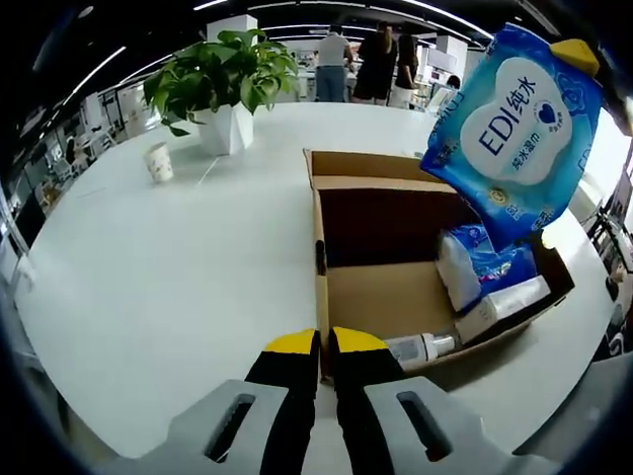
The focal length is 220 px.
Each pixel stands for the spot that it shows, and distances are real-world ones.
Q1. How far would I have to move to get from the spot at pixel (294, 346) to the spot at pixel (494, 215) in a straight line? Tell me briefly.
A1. Somewhere around 12.0 cm.

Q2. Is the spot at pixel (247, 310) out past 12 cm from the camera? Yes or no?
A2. Yes.

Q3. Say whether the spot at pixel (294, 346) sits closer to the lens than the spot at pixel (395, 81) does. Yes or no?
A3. Yes.

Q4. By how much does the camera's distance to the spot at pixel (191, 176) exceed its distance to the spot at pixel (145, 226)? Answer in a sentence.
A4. It's 10.6 cm farther away.

